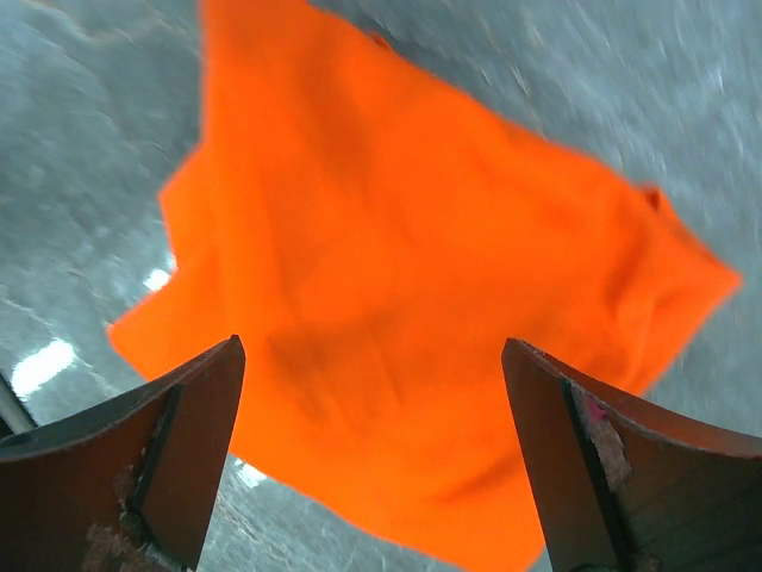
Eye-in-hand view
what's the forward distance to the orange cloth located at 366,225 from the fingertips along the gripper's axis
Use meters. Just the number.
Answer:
0.056
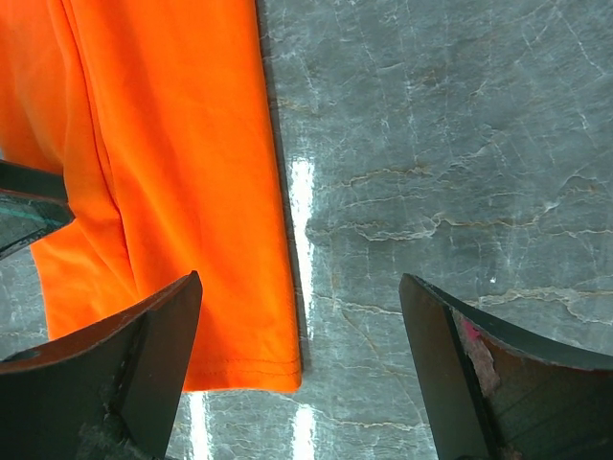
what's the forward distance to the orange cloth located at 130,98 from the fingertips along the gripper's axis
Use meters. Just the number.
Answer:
0.115
